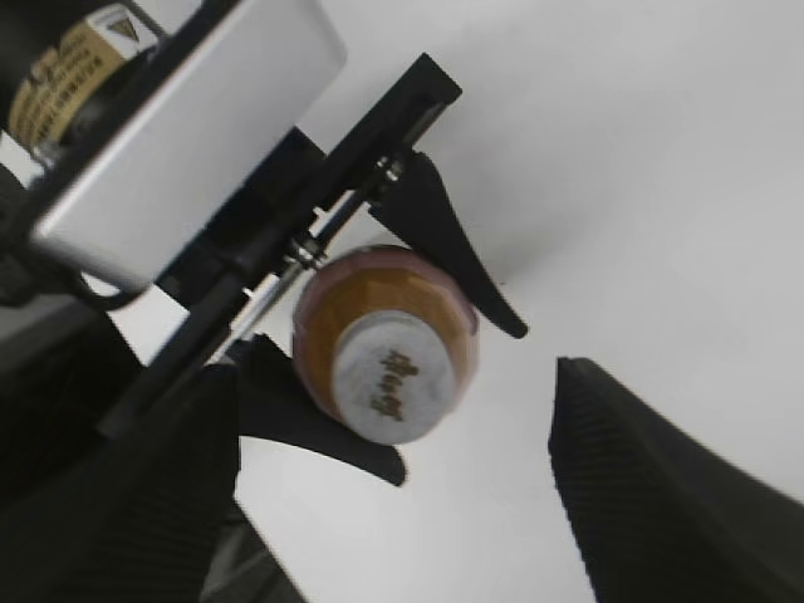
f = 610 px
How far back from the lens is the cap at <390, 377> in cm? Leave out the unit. 14.4
